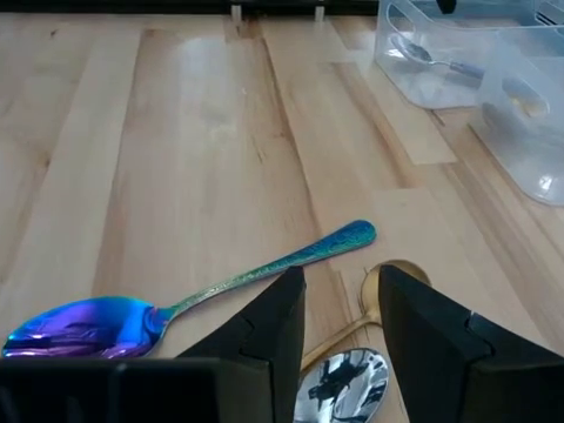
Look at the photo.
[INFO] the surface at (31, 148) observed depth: 306 mm
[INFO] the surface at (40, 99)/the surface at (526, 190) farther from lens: the surface at (40, 99)
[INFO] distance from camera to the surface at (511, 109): 294 mm
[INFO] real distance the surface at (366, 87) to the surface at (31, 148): 302 mm
